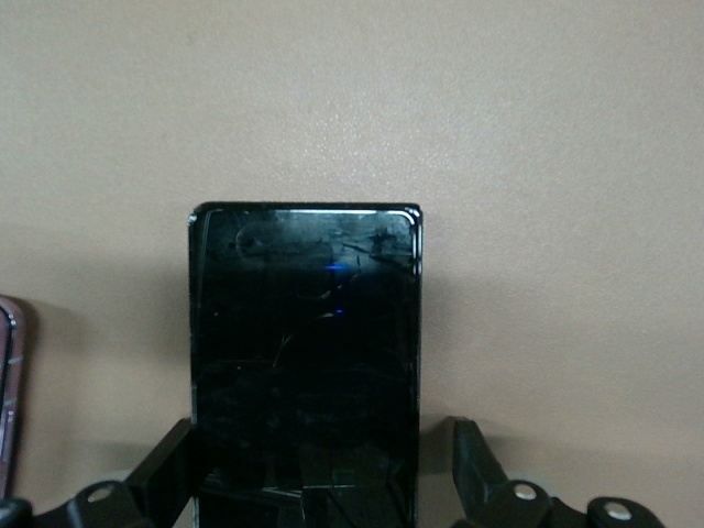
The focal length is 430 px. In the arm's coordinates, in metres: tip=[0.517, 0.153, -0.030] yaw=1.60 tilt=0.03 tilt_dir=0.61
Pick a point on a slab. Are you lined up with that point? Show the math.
Slab: pixel (306, 362)
Going straight down, the gripper lands at: (328, 429)
Offset right in the image ≈ -0.004 m
Offset up in the image ≈ 0.040 m
Image right, in the arm's axes = (cos(yaw), sin(yaw)) = (cos(1.60), sin(1.60)) = (-0.029, 1.000)
Image up, in the arm's axes = (-sin(yaw), cos(yaw)) = (-1.000, -0.029)
Move = offset right * image right + offset up * image up = -0.004 * (-0.029, 1.000) + 0.040 * (-1.000, -0.029) = (-0.040, -0.005) m
New position = tip + move = (0.517, 0.153) + (-0.040, -0.005) = (0.477, 0.148) m
Distance to move = sqrt((-0.040)^2 + (-0.005)^2) = 0.040 m
Lined up (within 0.02 m)? 0.040 >= 0.02, so no
